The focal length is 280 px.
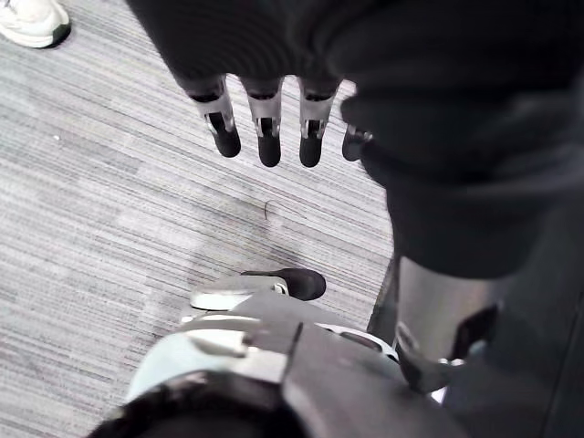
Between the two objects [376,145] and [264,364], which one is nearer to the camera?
[376,145]

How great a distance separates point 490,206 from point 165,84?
0.664 m

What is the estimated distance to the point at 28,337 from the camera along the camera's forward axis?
49.3 cm

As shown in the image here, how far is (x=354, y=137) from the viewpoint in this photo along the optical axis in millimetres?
163

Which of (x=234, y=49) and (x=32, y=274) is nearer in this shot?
(x=234, y=49)

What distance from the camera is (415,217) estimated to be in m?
0.068

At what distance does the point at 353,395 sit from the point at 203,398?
0.054 metres

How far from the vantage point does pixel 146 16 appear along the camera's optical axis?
0.227 ft

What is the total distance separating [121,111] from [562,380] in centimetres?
99.7

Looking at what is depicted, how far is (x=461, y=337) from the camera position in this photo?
8.3 centimetres

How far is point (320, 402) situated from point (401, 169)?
0.081 meters

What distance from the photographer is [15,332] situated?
0.490 metres

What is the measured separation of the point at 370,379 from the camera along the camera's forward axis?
11.6 centimetres

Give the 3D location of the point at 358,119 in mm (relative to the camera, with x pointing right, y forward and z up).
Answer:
(14, 68, 27)

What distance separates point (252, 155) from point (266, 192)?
0.280ft

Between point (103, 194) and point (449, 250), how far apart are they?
629 millimetres

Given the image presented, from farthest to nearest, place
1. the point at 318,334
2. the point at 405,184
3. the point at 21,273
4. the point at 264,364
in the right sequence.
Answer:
the point at 21,273, the point at 318,334, the point at 264,364, the point at 405,184

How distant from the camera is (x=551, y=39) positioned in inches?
1.70

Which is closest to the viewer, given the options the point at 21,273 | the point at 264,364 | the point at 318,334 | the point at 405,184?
the point at 405,184

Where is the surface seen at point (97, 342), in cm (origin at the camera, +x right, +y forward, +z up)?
(-37.7, 51.1, -21.5)

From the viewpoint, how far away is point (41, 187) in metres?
0.518

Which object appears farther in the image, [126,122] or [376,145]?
[126,122]

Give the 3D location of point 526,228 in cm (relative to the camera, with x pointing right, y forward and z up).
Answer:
(5.1, 6.2, 0.0)
